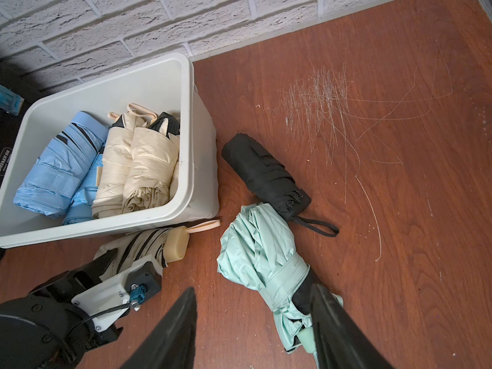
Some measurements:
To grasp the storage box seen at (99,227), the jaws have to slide left.
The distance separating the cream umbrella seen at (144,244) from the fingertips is 28.6 centimeters.
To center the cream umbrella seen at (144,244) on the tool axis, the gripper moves 17.3 centimeters left and 13.6 centimeters down.
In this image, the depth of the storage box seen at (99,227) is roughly 22.8 centimeters.
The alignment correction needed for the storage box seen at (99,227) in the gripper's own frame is 17.4 centimeters left and 5.6 centimeters down.
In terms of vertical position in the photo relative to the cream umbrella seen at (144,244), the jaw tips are further down.
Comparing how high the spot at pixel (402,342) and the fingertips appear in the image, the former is lower.
